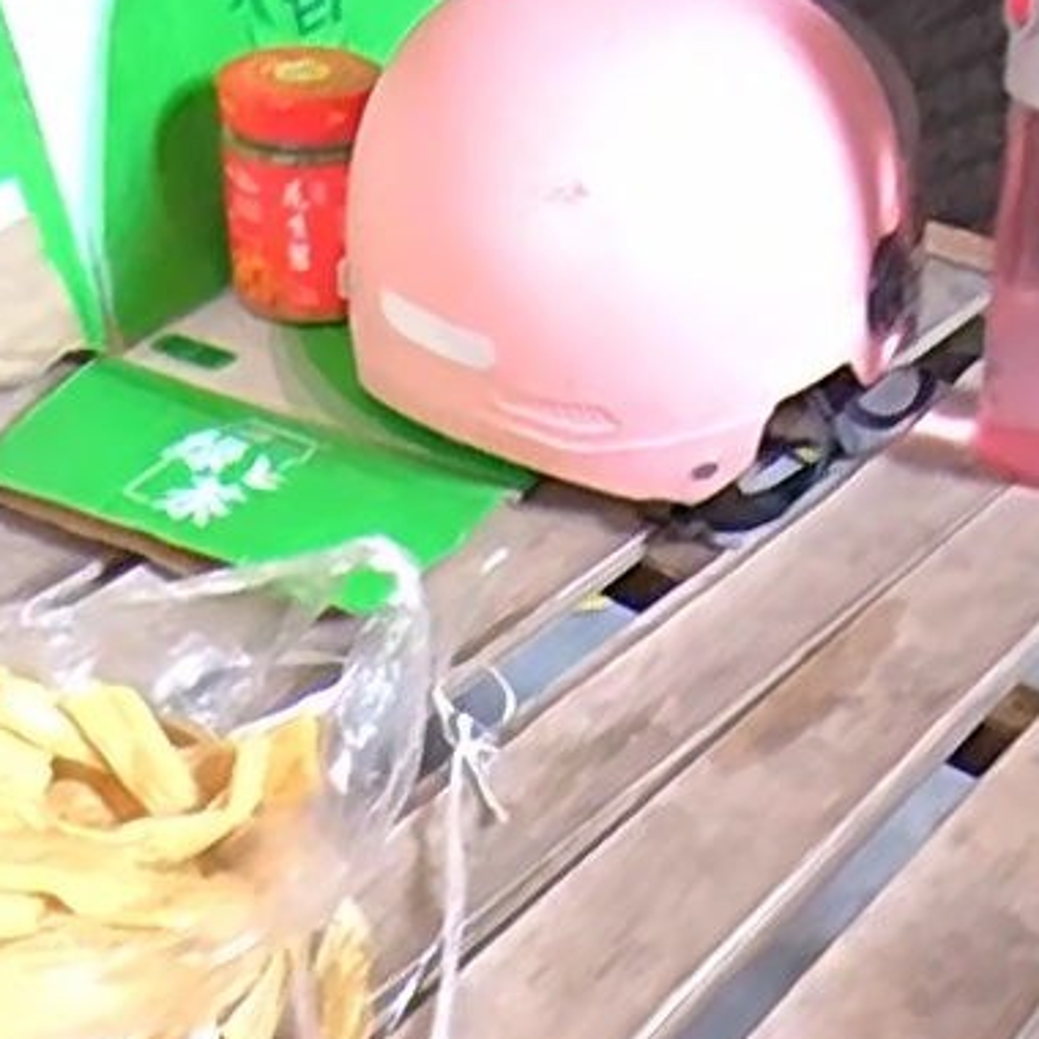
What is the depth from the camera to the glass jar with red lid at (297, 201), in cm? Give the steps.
Edges: (306, 45), (266, 317)
Actual size parallel to the image plane ≈ 12.1 cm
Size in pixels = √((306 − 266)² + (317 − 45)²) = 275 px
Focal length ≈ 1600 px
Depth = focal length × actual size / size in pixels = 1600 × 12.1 / 275 = 70.4 cm
